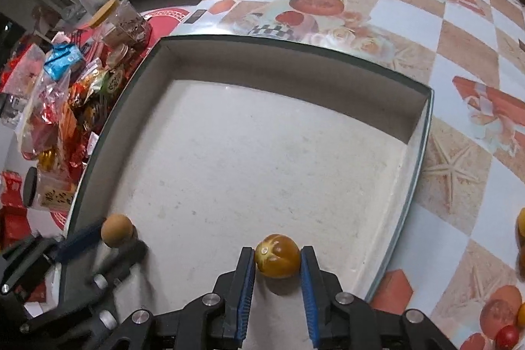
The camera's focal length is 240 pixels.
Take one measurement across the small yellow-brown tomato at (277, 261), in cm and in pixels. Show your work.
Actual size ~ 2.3 cm
Opposite edges: (277, 234), (277, 278)
Size in pixels = 278 - 234 = 44 px
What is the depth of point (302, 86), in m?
0.148
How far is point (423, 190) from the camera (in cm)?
12.2
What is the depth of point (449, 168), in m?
0.120
